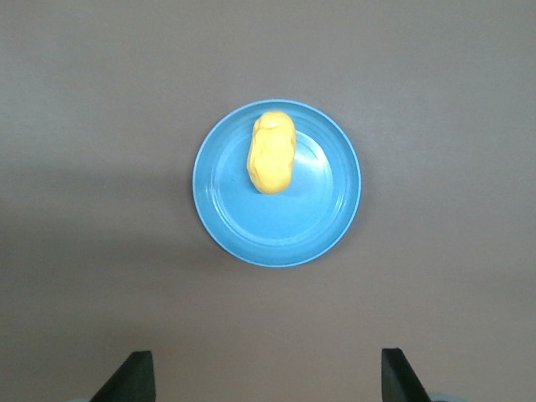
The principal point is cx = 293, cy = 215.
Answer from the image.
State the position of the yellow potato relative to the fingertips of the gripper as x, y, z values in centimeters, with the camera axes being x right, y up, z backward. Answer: -1.1, 12.6, -25.0
